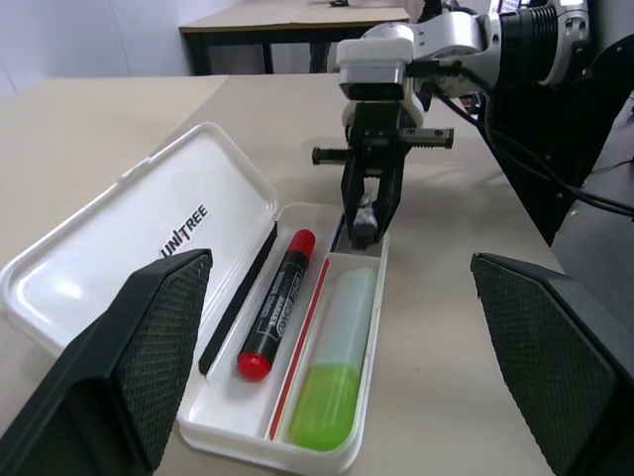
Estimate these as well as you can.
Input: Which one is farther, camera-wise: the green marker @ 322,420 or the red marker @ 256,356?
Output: the red marker
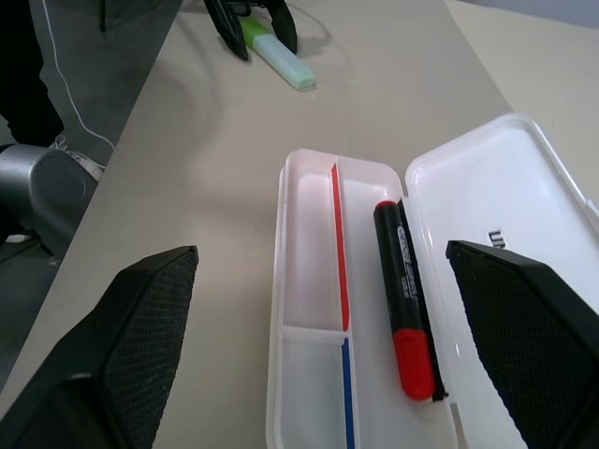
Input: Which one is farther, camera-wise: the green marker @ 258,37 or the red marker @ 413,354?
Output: the green marker
